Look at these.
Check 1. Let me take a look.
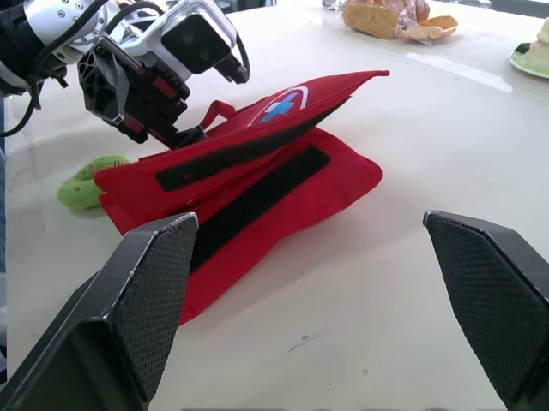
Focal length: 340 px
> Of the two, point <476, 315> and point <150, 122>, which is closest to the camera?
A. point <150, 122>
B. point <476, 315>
B.
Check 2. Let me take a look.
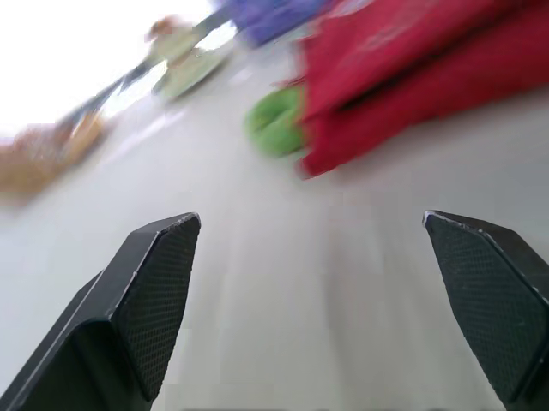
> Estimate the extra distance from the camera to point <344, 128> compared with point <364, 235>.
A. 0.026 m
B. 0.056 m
A.
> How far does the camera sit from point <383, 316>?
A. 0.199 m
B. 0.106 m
B.
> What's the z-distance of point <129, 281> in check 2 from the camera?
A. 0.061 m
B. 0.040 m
A.
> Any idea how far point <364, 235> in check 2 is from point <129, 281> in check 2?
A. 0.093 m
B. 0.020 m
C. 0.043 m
A.
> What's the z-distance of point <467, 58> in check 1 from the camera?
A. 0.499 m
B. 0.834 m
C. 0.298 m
A.
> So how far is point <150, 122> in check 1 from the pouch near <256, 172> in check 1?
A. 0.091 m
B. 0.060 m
A.
